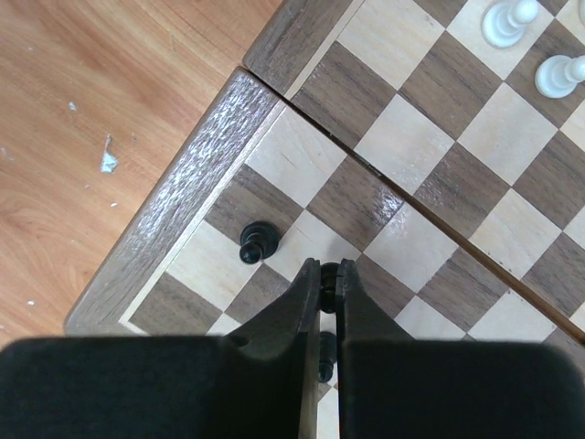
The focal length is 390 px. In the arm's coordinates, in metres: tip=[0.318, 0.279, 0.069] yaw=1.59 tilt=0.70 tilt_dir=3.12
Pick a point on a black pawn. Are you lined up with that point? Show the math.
Black pawn: pixel (259, 240)
Going straight down, the gripper lands at: (332, 255)
Gap right in the picture ~ -0.028 m
Gap up in the picture ~ 0.010 m
Picture right, in the arm's axes = (cos(yaw), sin(yaw)) = (cos(1.59), sin(1.59)) = (-0.019, 1.000)
Picture up, in the arm's axes = (-sin(yaw), cos(yaw)) = (-1.000, -0.019)
Move = gap right * picture right + gap up * picture up = -0.028 * (-0.019, 1.000) + 0.010 * (-1.000, -0.019) = (-0.009, -0.028) m
Goal = tip + move = (0.318, 0.279) + (-0.009, -0.028) = (0.309, 0.251) m
Length of the move = sqrt((-0.009)**2 + (-0.028)**2) = 0.029 m
Lined up (within 0.02 m)? 0.029 >= 0.02, so no
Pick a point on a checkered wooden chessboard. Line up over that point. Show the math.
Checkered wooden chessboard: pixel (549, 192)
Going straight down, the gripper lands at: (332, 255)
Gap right in the picture ~ 0.092 m
Gap up in the picture ~ 0.027 m
Picture right, in the arm's axes = (cos(yaw), sin(yaw)) = (cos(1.59), sin(1.59)) = (-0.019, 1.000)
Picture up, in the arm's axes = (-sin(yaw), cos(yaw)) = (-1.000, -0.019)
Move = gap right * picture right + gap up * picture up = 0.092 * (-0.019, 1.000) + 0.027 * (-1.000, -0.019) = (-0.029, 0.091) m
Goal = tip + move = (0.318, 0.279) + (-0.029, 0.091) = (0.289, 0.370) m
Length of the move = sqrt((-0.029)**2 + 0.091**2) = 0.096 m
Lined up before moving (within 0.02 m)? 0.096 >= 0.02, so no
